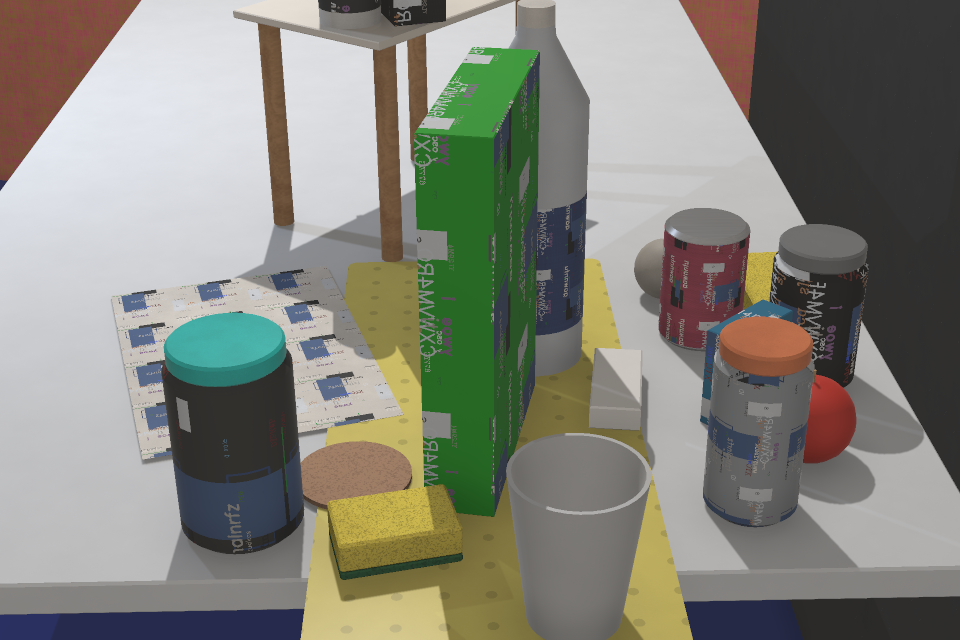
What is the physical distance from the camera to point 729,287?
1.198m

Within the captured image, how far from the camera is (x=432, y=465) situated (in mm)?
993

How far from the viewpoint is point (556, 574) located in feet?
2.782

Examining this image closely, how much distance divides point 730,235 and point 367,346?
0.333 metres

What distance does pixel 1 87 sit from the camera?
12.848ft

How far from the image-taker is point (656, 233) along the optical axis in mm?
1452

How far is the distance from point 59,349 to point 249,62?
850mm

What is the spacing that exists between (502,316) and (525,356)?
139 millimetres

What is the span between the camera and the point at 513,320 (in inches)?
39.99

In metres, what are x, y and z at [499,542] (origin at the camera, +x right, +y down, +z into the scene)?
(0.014, 0.157, 0.978)

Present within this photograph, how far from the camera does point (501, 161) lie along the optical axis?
90.3 centimetres

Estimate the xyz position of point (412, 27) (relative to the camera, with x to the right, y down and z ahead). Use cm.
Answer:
(-6.4, -27.5, 130.1)

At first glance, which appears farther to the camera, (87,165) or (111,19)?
(111,19)

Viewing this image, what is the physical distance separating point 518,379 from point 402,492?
0.143 meters

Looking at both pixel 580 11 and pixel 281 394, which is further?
pixel 580 11

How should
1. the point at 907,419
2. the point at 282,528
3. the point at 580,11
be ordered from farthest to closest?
the point at 580,11 → the point at 907,419 → the point at 282,528

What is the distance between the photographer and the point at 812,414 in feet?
3.383
